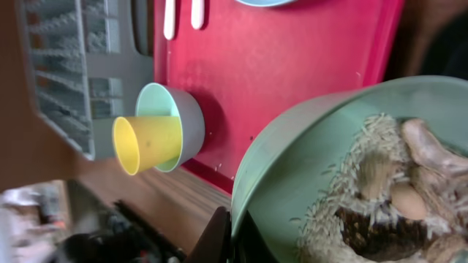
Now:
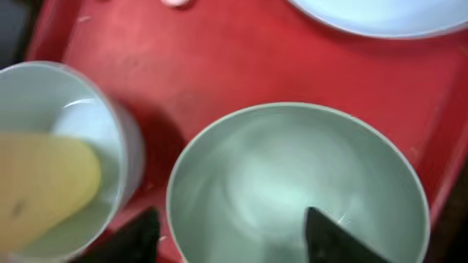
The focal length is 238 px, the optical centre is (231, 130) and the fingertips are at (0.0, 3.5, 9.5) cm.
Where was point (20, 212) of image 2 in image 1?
[149, 145]
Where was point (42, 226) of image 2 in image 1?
[160, 155]
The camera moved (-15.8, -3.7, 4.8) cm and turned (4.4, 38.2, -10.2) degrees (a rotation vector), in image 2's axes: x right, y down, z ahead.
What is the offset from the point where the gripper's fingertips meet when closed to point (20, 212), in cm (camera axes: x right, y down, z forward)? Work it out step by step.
In image 1: (149, 145)
Lens distortion: small
Corrected for the turn = (149, 145) rotated by (-4.4, -38.2, 10.2) degrees = (-145, 134)
Disparity in x = -145 - 20 = -165 px
Pixels from centre = -145 - 231 = -376 px
Depth = (focal length × move right - pixels from centre × move ahead) / disparity = (238 × (-15.8) - (-376) × 4.8) / (-165) = (-3760.4 - (-1804.8)) / (-165) = -1955.6 / (-165) = 11.9 cm
Right of the camera = (x - centre x) × depth / focal length = (20 - 231) × 11.9 / 238 = -10.6 cm
Down from the camera = (y - centre y) × depth / focal length = (212 - 130) × 11.9 / 238 = 4.1 cm
Offset = (right, down, depth) - fingertips = (-10.6, 4.1, 11.9) - (0.0, 3.5, 9.5) = (-10.6, 0.6, 2.4) cm
Would closing now pinch that exact spot? no
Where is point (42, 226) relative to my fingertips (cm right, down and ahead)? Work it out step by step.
In image 1: (160, 155)
Lens distortion: small
Corrected for the turn = (160, 155) rotated by (-4.4, -38.2, 10.2) degrees = (-119, 155)
Disparity in x = -119 - 42 = -161 px
Pixels from centre = -119 - 231 = -350 px
Depth = (focal length × move right - pixels from centre × move ahead) / disparity = (238 × (-15.8) - (-350) × 4.8) / (-161) = (-3760.4 - (-1680)) / (-161) = -2080.4 / (-161) = 12.9 cm
Right of the camera ≈ -10.4 cm
Down from the camera ≈ 5.3 cm
Offset = (right, down, depth) - fingertips = (-10.4, 5.3, 12.9) - (0.0, 3.5, 9.5) = (-10.4, 1.8, 3.4) cm
Would closing now pinch that exact spot? no
